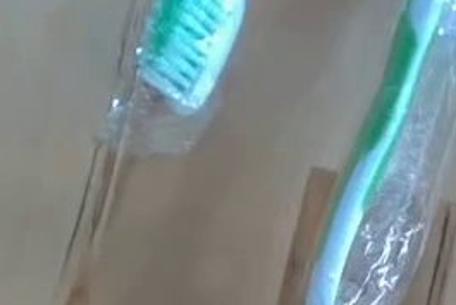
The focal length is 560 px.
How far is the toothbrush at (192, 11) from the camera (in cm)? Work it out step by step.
Actual size ≈ 1.8 cm
Endpoints: (157, 0), (239, 27)
Size in pixels = √((239 − 157)² + (27 − 0)²) = 86 px
Depth = focal length × actual size / size in pixels = 560 × 1.8 / 86 = 11.7 cm
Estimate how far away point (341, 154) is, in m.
0.133
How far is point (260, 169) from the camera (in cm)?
13.2
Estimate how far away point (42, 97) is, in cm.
12.8
